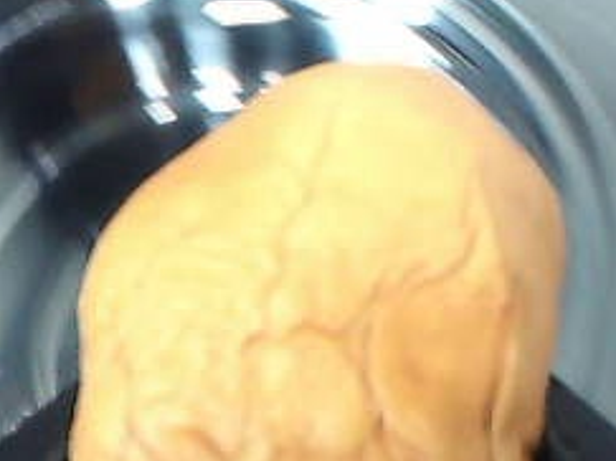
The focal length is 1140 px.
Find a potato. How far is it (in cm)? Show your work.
Location: (318, 305)
Endpoints: (80, 402), (541, 426)
Apparent span = sqrt((541 - 80)^2 + (426 - 402)^2) = 462 px
Real span ≈ 4.1 cm
Distance from the camera = focal length * real span / apparent span = 1140 * 4.1 / 462 = 10.1 cm
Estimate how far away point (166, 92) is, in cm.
40.0
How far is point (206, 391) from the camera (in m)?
0.094
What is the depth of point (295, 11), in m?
0.360
